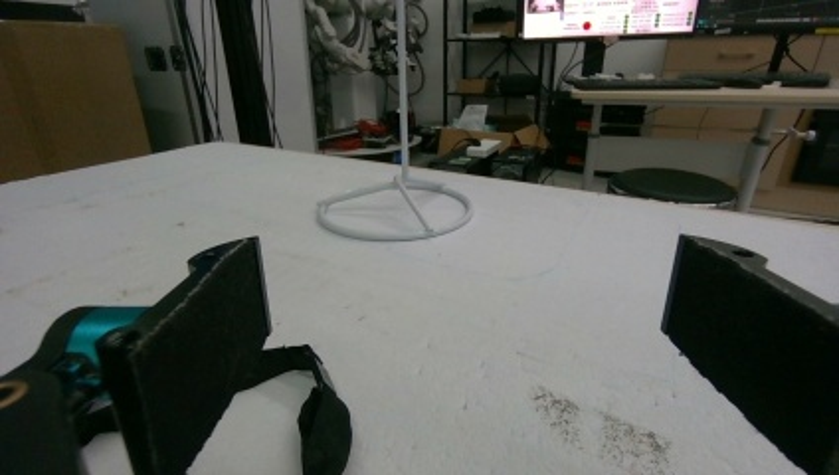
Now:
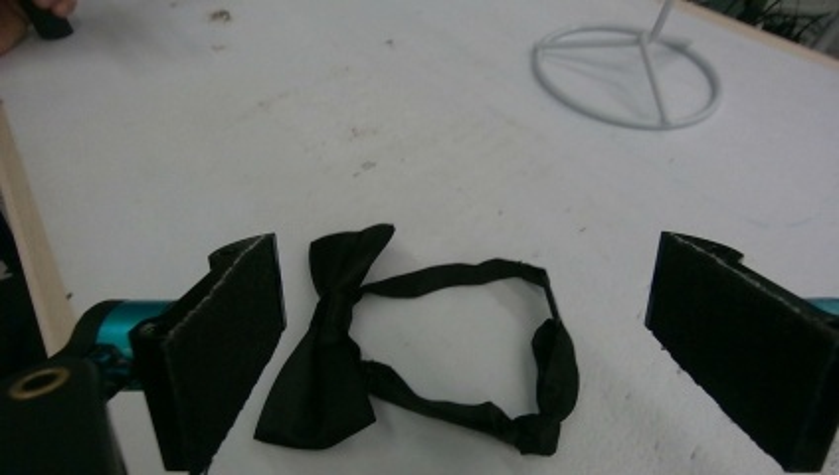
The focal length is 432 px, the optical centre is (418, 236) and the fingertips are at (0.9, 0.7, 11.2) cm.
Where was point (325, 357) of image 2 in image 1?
out of view
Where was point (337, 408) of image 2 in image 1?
out of view
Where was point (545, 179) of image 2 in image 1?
[325, 288]
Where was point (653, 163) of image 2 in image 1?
[424, 259]
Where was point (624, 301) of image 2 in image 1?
[404, 364]
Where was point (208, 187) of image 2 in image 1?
out of view
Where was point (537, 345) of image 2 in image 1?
[303, 421]
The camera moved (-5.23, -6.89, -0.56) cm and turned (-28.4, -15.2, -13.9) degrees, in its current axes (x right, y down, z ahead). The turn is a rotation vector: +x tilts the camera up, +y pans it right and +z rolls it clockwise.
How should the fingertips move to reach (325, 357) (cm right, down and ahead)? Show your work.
Same point in image 1: out of view, so can't triangulate
Depth ≈ 17.5 cm
Right of the camera = (x − centre x) × depth ÷ focal length = (325 − 418) × 17.5 ÷ 432 = -3.8 cm
Down from the camera = (y − centre y) × depth ÷ focal length = (357 − 236) × 17.5 ÷ 432 = 4.9 cm
Offset = (right, down, depth) − fingertips = (-3.8, 4.9, 17.5) − (0.9, 0.7, 11.2) = (-4.7, 4.2, 6.3) cm
Would the fingertips close on that exact spot? no
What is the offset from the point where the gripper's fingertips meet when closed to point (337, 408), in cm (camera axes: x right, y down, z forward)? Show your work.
Same point in image 1: out of view, so can't triangulate
Depth ≈ 15.9 cm
Right of the camera = (x − centre x) × depth ÷ focal length = (337 − 418) × 15.9 ÷ 432 = -3.0 cm
Down from the camera = (y − centre y) × depth ÷ focal length = (408 − 236) × 15.9 ÷ 432 = 6.3 cm
Offset = (right, down, depth) − fingertips = (-3.0, 6.3, 15.9) − (0.9, 0.7, 11.2) = (-3.9, 5.6, 4.7) cm
Would the fingertips close on that exact spot? no
